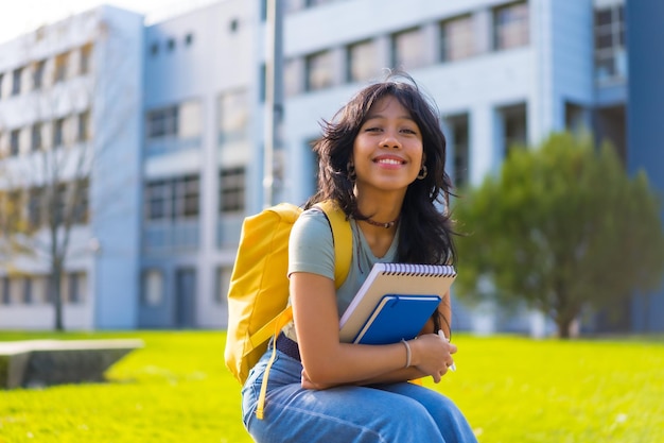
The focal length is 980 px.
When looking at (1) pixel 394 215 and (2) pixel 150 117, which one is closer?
(1) pixel 394 215

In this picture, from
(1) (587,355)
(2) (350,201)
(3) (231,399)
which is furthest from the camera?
(1) (587,355)

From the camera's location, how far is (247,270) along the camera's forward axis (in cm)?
313

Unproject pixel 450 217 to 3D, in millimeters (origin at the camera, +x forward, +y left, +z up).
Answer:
(3396, -408, 15)

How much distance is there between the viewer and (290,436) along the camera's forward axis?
2.83 metres

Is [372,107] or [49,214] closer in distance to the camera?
[372,107]

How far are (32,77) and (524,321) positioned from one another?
58.1 feet

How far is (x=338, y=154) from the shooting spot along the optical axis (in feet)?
10.3

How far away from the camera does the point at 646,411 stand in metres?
7.50

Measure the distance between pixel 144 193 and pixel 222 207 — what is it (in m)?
5.48

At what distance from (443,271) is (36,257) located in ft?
110

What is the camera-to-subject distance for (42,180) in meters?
34.2

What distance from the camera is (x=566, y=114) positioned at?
3158cm

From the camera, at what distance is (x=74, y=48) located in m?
32.2

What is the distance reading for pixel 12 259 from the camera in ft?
116

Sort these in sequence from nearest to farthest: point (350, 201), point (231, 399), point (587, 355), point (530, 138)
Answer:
point (350, 201)
point (231, 399)
point (587, 355)
point (530, 138)

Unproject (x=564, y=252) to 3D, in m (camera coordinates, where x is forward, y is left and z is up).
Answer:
(23.09, -5.46, -0.72)

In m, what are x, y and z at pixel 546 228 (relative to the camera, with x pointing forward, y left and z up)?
(23.02, -5.02, -0.17)

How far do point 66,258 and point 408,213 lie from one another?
4126cm

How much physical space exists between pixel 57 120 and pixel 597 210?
18.4 metres

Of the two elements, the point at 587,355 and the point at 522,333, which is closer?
the point at 587,355

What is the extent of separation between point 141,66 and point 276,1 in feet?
105

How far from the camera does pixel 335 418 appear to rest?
274 centimetres
